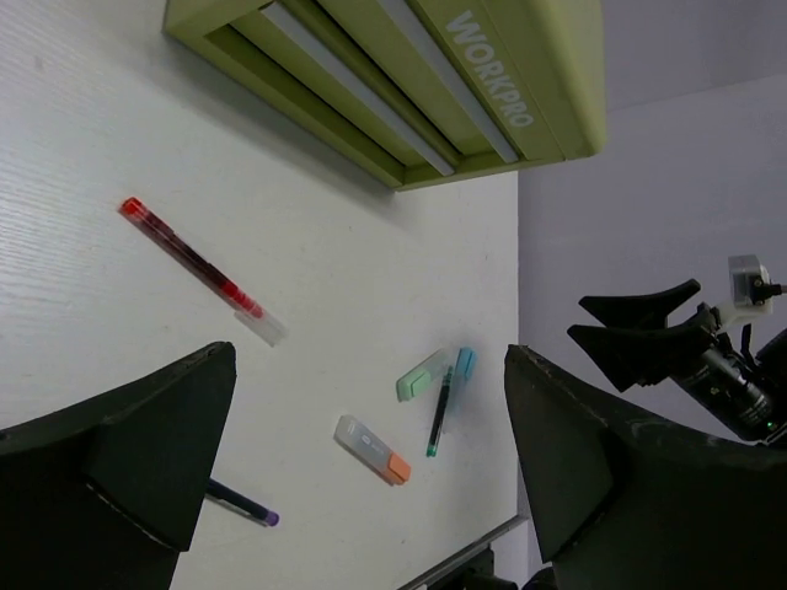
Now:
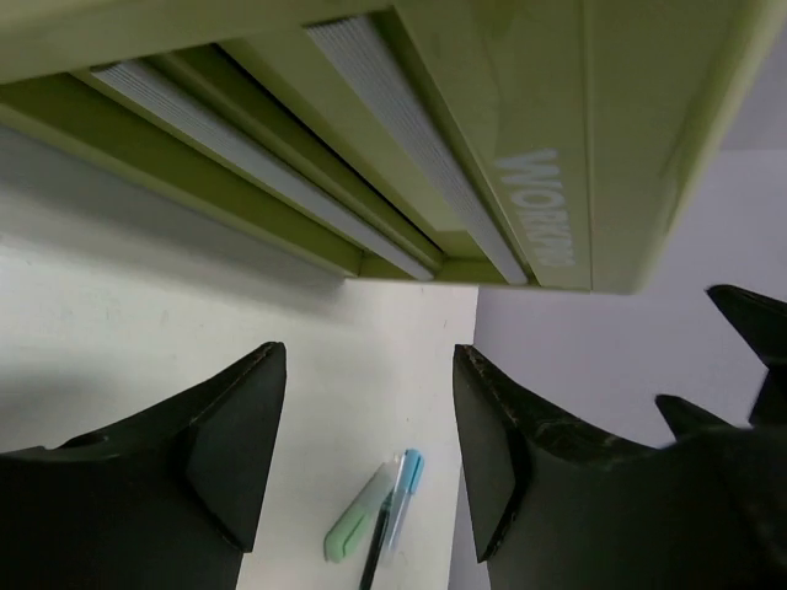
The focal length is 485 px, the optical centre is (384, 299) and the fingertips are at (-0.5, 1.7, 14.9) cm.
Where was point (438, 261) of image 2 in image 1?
[457, 159]
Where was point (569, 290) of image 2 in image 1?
[551, 162]
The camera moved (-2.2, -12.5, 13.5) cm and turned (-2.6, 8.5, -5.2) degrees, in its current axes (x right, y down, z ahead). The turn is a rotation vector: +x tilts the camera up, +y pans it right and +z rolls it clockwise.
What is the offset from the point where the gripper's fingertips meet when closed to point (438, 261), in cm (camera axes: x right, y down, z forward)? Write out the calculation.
Same point in image 1: (457, 159)
Lens distortion: small
Corrected for the turn = (457, 159) rotated by (2.6, -8.5, 5.2) degrees = (398, 141)
Parallax in y = 141 - 261 = -120 px
Pixels from centre = 141 - 299 = -158 px
Depth = (focal length * move down - pixels from centre * move ahead) / parallax = (485 * (-12.5) - (-158) * 13.5) / (-120) = (-6062.5 - (-2133)) / (-120) = -3929.5 / (-120) = 32.7 cm
Right of the camera = (x - centre x) * depth / focal length = (438 - 384) * 32.7 / 485 = 3.6 cm
Down from the camera = (y - centre y) * depth / focal length = (261 - 299) * 32.7 / 485 = -2.6 cm
From the fingertips = (right, down, depth) - fingertips = (3.6, -2.6, 32.7) - (-0.5, 1.7, 14.9) = (4.1, -4.3, 17.8) cm
Between the fingers? no
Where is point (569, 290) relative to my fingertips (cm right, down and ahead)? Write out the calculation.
Same point in image 1: (551, 162)
Lens distortion: small
Corrected for the turn = (551, 162) rotated by (2.6, -8.5, 5.2) degrees = (488, 156)
Parallax in y = 156 - 290 = -134 px
Pixels from centre = 156 - 299 = -143 px
Depth = (focal length * move down - pixels from centre * move ahead) / parallax = (485 * (-12.5) - (-143) * 13.5) / (-134) = (-6062.5 - (-1930.5)) / (-134) = -4132 / (-134) = 30.8 cm
Right of the camera: about 11.9 cm
Down from the camera: about -0.6 cm
From the fingertips = (right, down, depth) - fingertips = (11.9, -0.6, 30.8) - (-0.5, 1.7, 14.9) = (12.4, -2.3, 15.9) cm
Between the fingers? no
